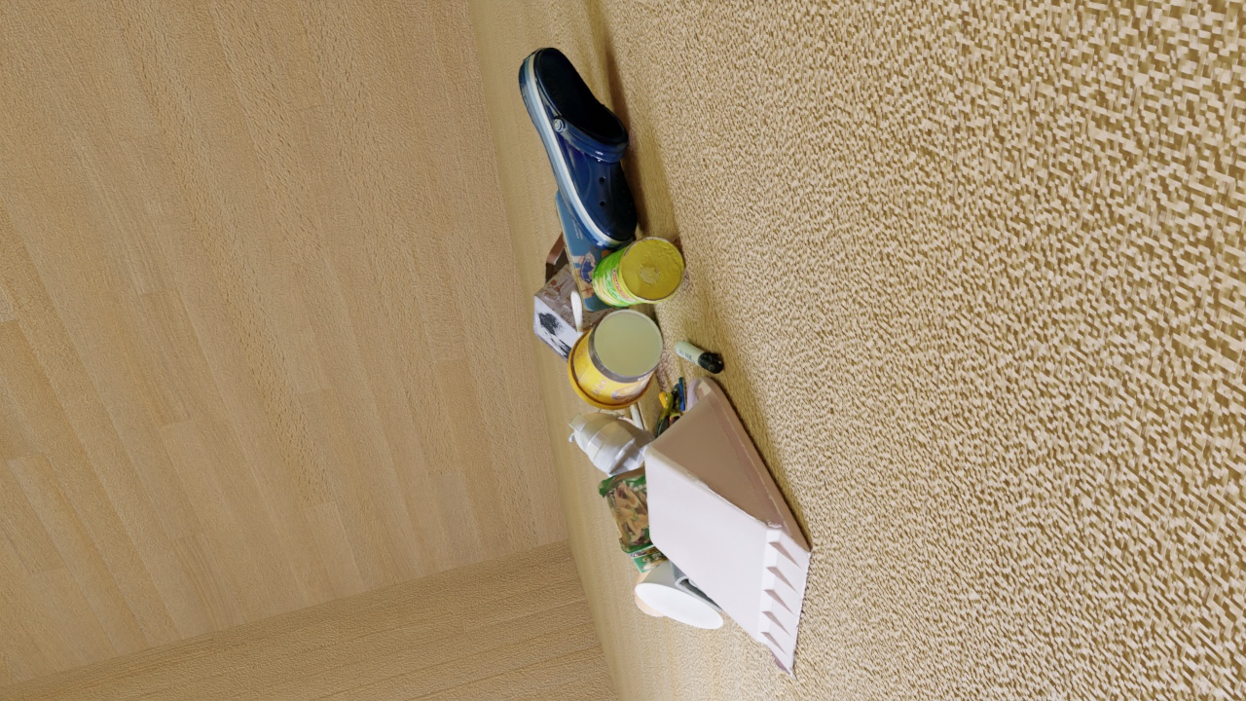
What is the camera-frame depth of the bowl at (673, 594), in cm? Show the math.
Edges: (654, 566), (719, 628)
Real size parallel to the image plane ≈ 11.5 cm
Size in pixels = √((719 − 654)² + (628 − 566)²) = 90 px
Focal length ≈ 890 px
Depth = focal length × real size ÷ size in pixels = 890 × 11.5 ÷ 90 = 113.7 cm
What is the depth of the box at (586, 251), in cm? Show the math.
Edges: (557, 191), (593, 311)
Real size parallel to the image plane ≈ 16.6 cm
Size in pixels = √((593 − 557)² + (311 − 191)²) = 125 px
Depth = focal length × real size ÷ size in pixels = 890 × 16.6 ÷ 125 = 118.2 cm
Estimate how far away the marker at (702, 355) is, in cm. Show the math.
Edges: (675, 343), (724, 368)
Real size parallel to the image plane ≈ 5.9 cm
Size in pixels = √((724 − 675)² + (368 − 343)²) = 55 px
Depth = focal length × real size ÷ size in pixels = 890 × 5.9 ÷ 55 = 95.5 cm
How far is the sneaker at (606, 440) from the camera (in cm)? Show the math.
Edges: (569, 437), (654, 437)
Real size parallel to the image plane ≈ 12.0 cm
Size in pixels = 654 − 569 = 85 px
Depth = focal length × real size ÷ size in pixels = 890 × 12.0 ÷ 85 = 125.6 cm
